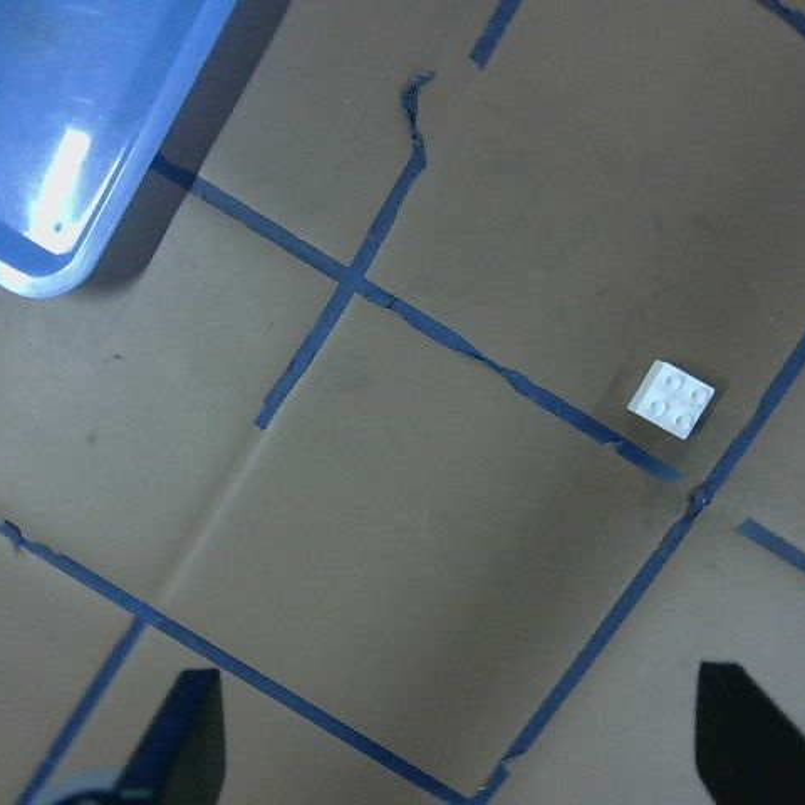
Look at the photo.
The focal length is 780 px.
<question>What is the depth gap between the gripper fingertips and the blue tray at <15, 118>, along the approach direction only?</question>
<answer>295 millimetres.</answer>
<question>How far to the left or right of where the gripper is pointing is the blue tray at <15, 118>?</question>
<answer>228 millimetres left.</answer>
